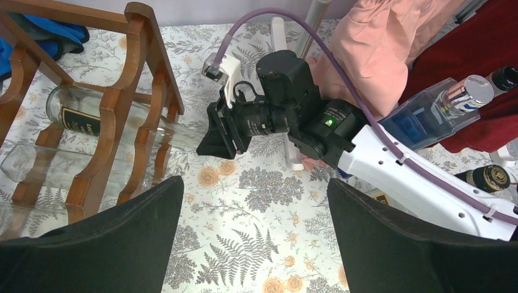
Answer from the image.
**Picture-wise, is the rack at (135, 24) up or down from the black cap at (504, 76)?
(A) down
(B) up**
(B)

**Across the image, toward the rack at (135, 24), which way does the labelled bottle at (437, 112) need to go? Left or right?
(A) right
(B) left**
(B)

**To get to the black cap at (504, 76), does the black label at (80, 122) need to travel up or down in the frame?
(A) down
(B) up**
(B)

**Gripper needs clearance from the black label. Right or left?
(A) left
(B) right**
(B)

